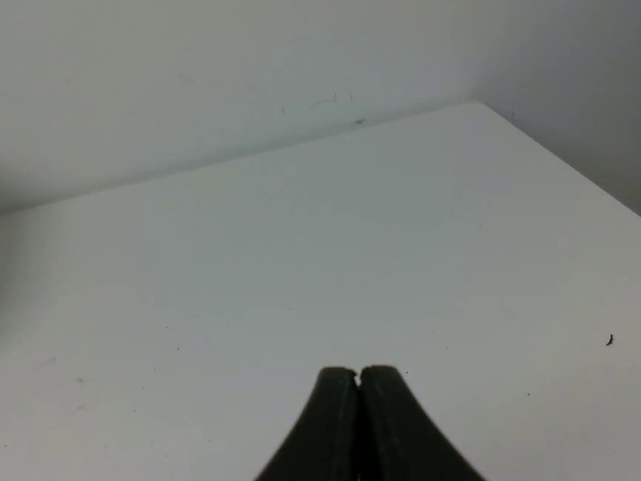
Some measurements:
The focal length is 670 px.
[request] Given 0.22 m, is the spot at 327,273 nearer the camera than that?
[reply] No
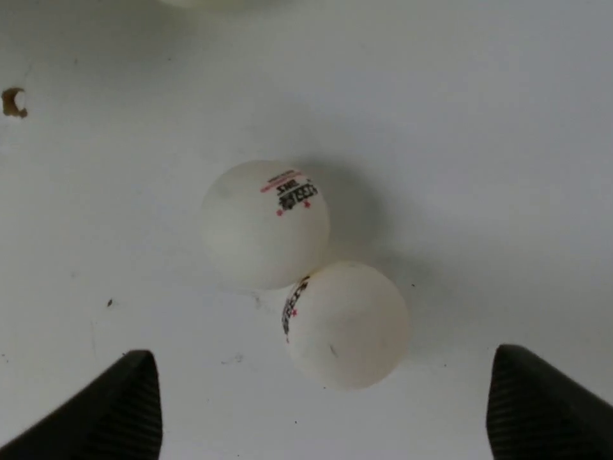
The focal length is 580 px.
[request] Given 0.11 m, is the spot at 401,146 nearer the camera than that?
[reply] No
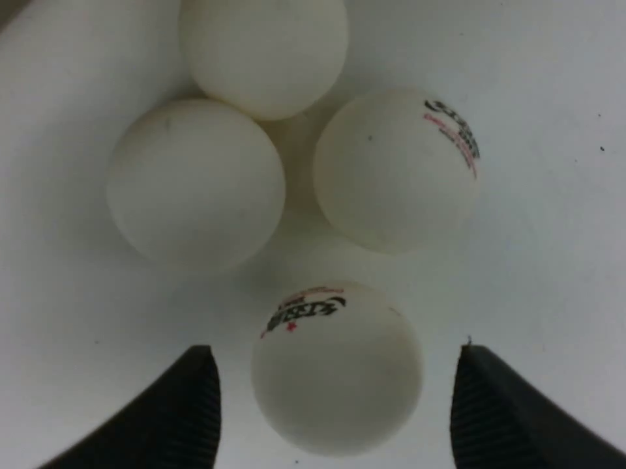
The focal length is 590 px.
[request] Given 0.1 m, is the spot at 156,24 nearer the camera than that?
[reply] No
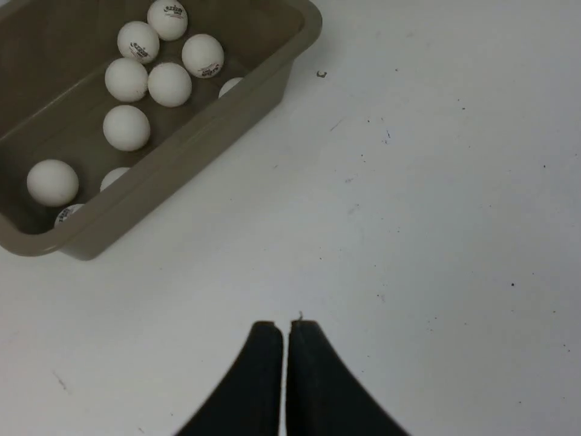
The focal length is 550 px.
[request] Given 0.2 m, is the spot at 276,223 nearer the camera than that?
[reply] No
